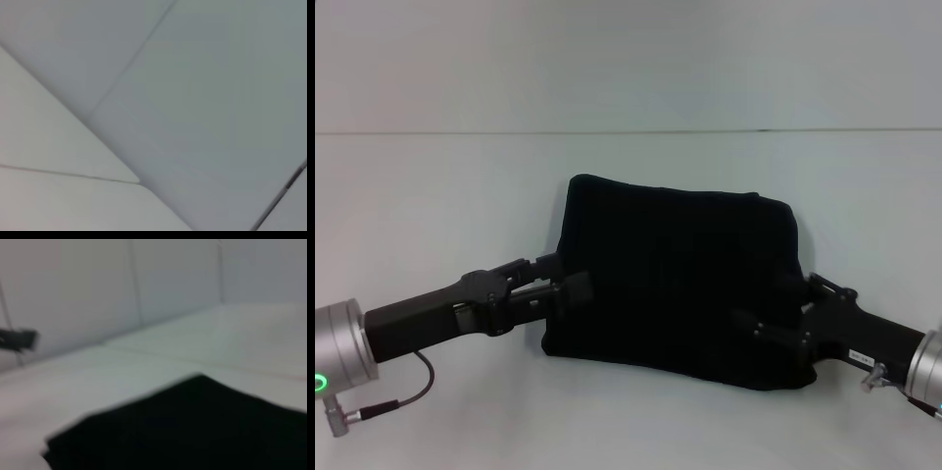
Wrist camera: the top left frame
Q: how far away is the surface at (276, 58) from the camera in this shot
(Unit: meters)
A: roughly 0.92 m
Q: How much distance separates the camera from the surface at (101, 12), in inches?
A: roughly 42 in
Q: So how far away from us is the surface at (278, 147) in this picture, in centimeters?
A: roughly 90 cm
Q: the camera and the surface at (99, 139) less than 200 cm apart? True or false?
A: true
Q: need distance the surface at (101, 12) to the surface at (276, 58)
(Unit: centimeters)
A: roughly 37 cm
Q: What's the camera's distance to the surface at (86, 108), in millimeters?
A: roughly 1047 mm
